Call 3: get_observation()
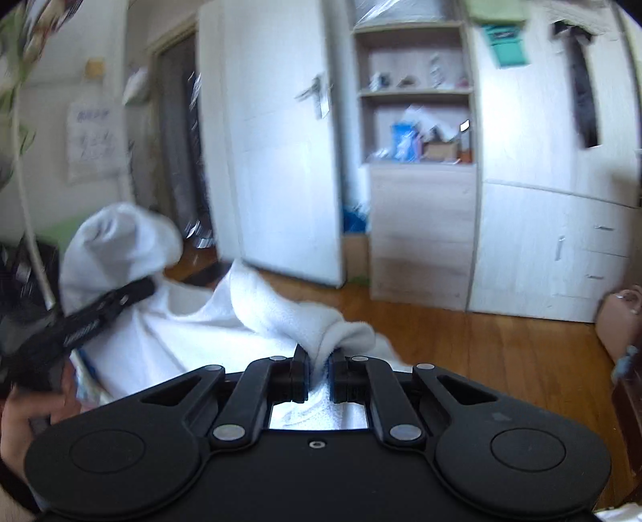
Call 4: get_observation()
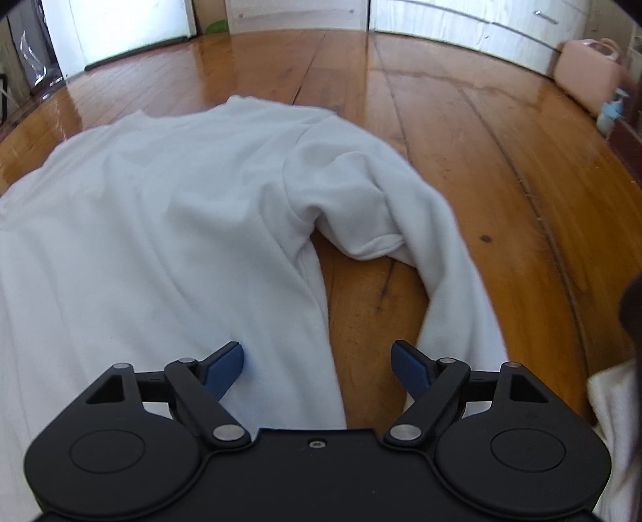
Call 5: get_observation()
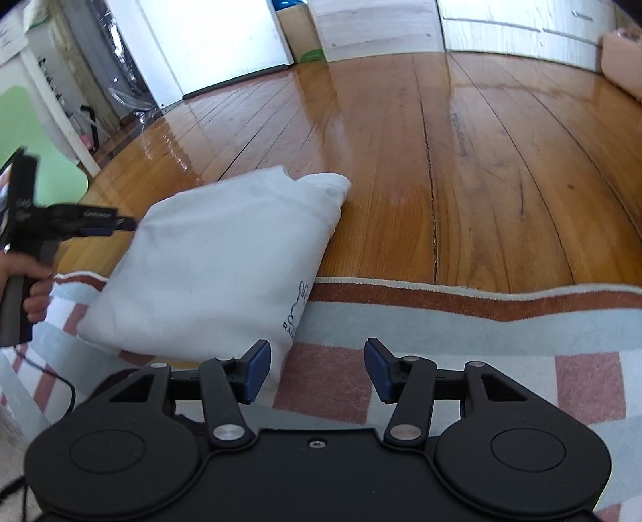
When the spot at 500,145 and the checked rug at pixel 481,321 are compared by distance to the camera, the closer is the checked rug at pixel 481,321.
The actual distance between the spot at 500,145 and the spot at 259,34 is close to one hundred thirteen centimetres.
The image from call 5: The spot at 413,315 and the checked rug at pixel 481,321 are five centimetres apart.
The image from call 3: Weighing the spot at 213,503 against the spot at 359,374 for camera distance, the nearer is the spot at 213,503.
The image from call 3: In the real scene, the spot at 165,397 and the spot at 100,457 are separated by three centimetres, point to point.
